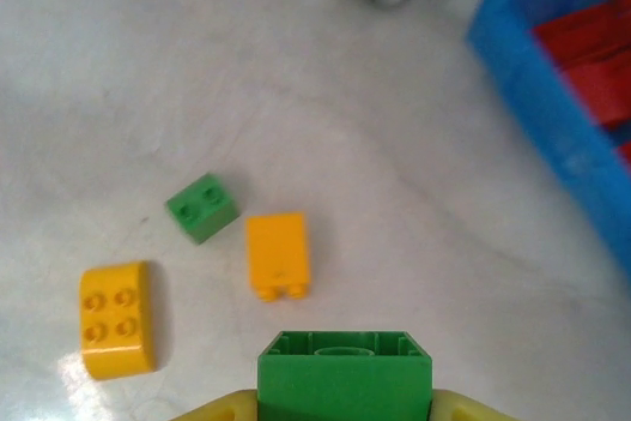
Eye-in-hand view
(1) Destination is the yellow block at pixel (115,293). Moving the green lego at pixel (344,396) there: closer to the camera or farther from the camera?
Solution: farther
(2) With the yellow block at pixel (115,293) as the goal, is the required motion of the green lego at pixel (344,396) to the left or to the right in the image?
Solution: left
